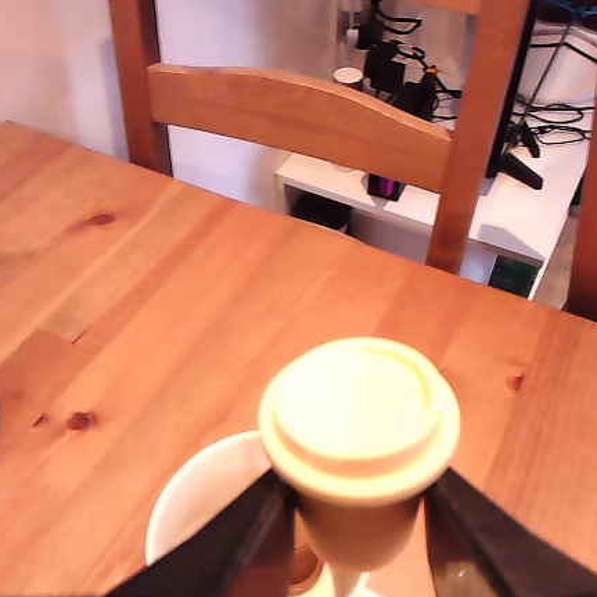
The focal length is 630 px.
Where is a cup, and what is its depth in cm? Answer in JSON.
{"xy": [359, 419], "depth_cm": 10.0}
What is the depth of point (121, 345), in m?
0.380
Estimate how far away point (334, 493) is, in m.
0.095
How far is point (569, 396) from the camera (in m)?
0.358
